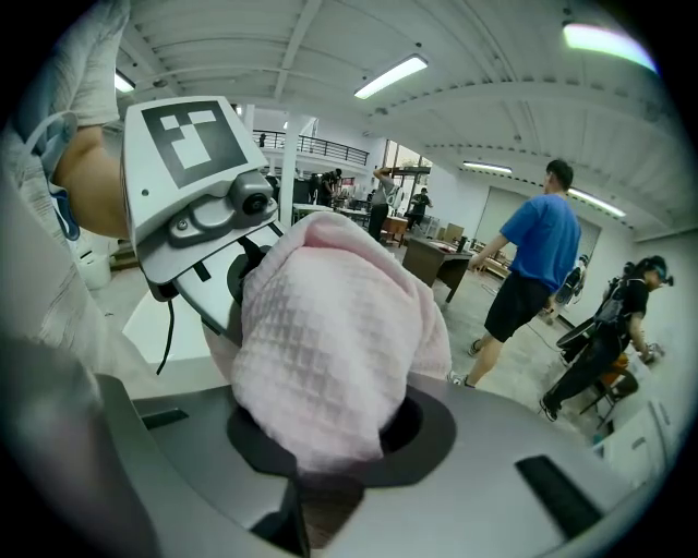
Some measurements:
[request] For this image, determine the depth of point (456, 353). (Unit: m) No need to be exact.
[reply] about 1.37 m
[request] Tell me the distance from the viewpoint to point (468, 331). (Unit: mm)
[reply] about 1695 mm
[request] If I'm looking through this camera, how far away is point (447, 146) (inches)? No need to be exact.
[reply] about 117 in
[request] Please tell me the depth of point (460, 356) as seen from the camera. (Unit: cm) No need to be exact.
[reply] about 134 cm
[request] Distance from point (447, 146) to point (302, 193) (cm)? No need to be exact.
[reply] about 380 cm
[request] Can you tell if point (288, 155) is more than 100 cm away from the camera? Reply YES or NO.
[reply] YES
